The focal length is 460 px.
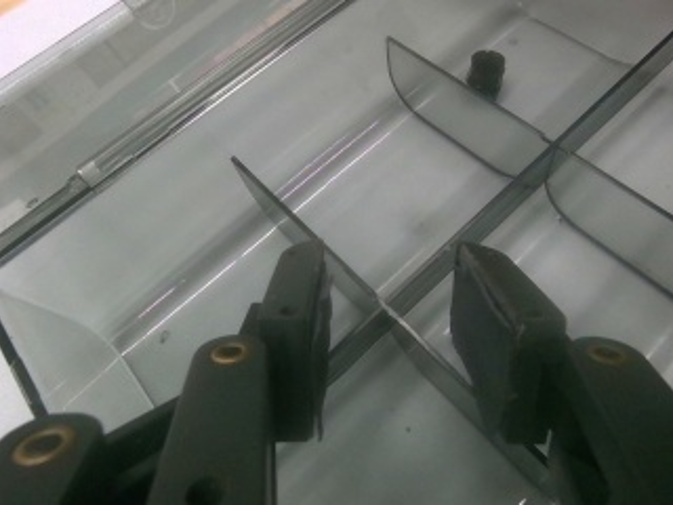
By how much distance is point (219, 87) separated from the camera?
0.114 m

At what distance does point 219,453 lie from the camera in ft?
0.156

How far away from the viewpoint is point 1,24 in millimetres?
211

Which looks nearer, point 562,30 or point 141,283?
point 141,283

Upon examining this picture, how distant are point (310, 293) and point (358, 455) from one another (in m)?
0.056

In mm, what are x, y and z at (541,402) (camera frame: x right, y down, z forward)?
(31, 22, 67)

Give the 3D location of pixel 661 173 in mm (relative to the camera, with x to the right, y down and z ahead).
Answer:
(95, -23, 130)

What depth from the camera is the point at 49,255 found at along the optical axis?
110mm

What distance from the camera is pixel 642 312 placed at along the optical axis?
0.375 ft

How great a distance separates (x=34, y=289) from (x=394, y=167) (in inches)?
4.06

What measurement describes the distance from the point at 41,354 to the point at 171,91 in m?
0.115

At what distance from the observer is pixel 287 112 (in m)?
0.159

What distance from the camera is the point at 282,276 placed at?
0.080 metres

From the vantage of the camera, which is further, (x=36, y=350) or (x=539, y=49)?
(x=539, y=49)

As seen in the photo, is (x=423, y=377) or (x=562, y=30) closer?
(x=423, y=377)

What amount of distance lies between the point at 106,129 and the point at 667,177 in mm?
189

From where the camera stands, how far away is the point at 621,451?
4.7cm

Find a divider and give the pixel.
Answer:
[354,287]
